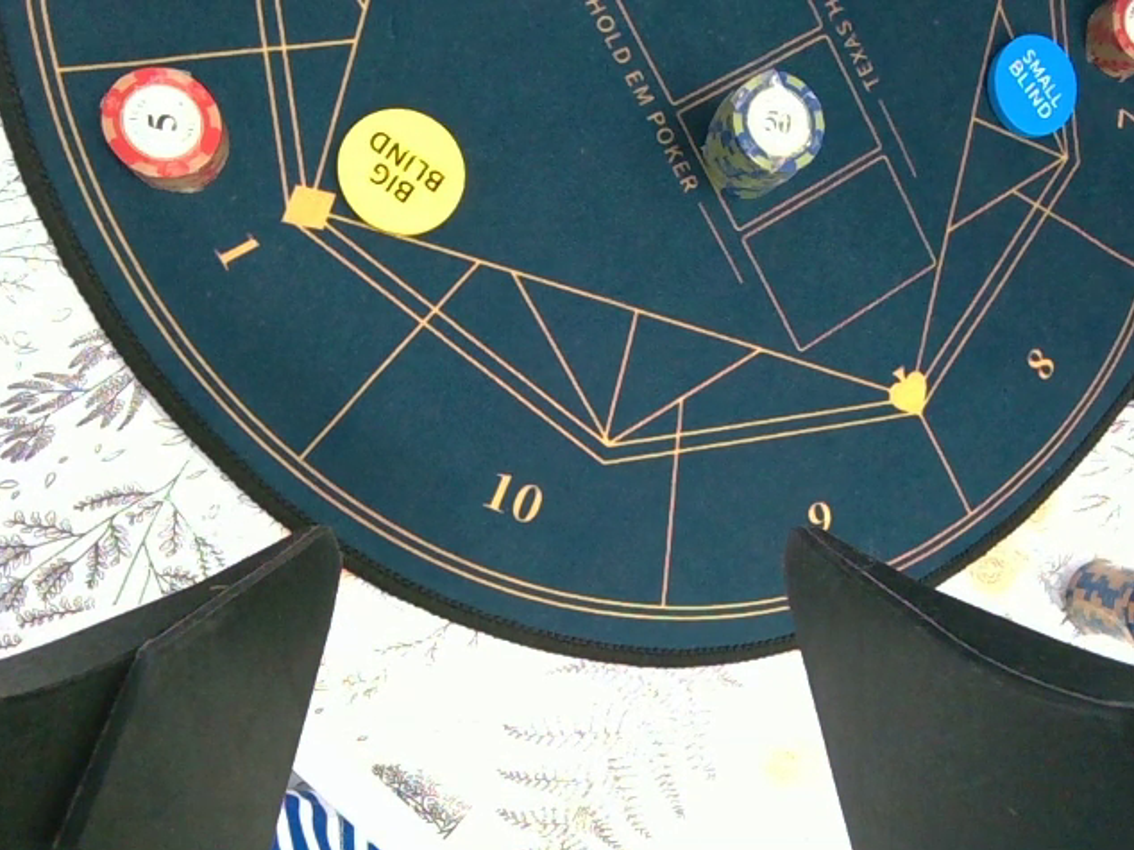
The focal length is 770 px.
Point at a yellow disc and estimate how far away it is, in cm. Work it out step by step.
Position in the image: (401, 169)
Endpoints: (338, 172), (464, 172)
Size in pixels = 464 - 338 = 126 px
Real size ≈ 5.0 cm
Depth = focal length * real size / size in pixels = 770 * 5.0 / 126 = 30.6 cm
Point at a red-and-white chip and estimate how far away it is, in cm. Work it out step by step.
Position in the image: (163, 124)
Endpoints: (129, 166), (205, 90)
Size in pixels = sqrt((205 - 129)^2 + (166 - 90)^2) = 107 px
Real size ≈ 3.9 cm
Depth = focal length * real size / size in pixels = 770 * 3.9 / 107 = 28.1 cm
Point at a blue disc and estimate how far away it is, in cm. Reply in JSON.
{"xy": [1032, 79], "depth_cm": 38.5}
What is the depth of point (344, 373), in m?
0.312
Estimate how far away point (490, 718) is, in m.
0.334
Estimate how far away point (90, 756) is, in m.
0.072
